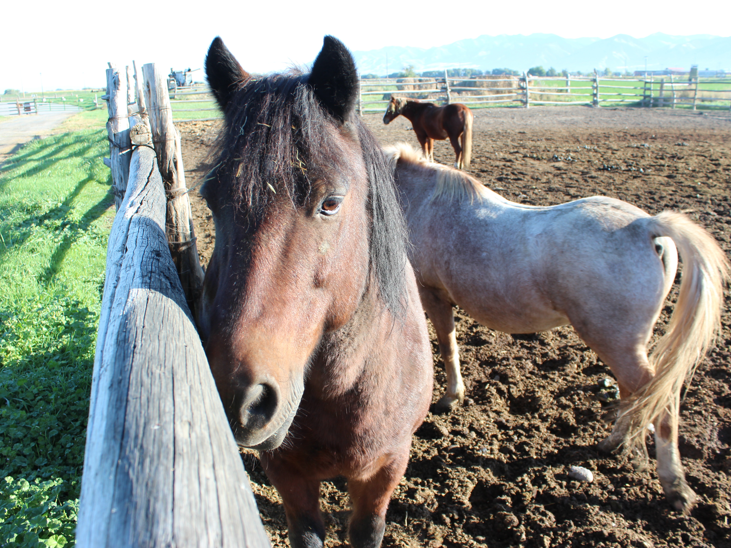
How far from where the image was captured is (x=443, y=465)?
305cm

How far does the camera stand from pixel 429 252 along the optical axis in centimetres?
362

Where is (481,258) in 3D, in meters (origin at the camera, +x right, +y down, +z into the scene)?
(0.88, -0.12, 3.31)

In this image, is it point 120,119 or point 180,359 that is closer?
point 180,359

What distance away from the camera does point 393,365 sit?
1933mm

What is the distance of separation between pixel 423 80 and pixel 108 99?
81.0ft

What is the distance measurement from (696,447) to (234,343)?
3361 mm

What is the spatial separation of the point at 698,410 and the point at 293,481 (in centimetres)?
311

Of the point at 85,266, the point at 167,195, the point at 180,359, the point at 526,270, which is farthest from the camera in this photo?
the point at 85,266

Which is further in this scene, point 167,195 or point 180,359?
point 167,195

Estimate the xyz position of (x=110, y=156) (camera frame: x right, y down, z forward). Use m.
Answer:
(-2.47, -1.15, 4.30)

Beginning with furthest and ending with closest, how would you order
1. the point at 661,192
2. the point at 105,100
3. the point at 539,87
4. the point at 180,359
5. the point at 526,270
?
the point at 539,87
the point at 661,192
the point at 105,100
the point at 526,270
the point at 180,359

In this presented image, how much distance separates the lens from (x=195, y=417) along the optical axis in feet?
2.58

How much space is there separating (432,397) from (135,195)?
2.54 meters

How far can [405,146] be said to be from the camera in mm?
3953

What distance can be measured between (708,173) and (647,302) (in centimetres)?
796

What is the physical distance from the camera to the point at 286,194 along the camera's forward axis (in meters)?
1.31

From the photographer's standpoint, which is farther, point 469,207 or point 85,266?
point 85,266

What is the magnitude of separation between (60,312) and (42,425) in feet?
4.67

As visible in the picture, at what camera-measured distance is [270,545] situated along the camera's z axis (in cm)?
67

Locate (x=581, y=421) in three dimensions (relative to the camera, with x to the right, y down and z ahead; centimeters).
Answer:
(165, 113, 336)

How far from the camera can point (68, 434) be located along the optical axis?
8.91ft

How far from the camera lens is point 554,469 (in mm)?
2961
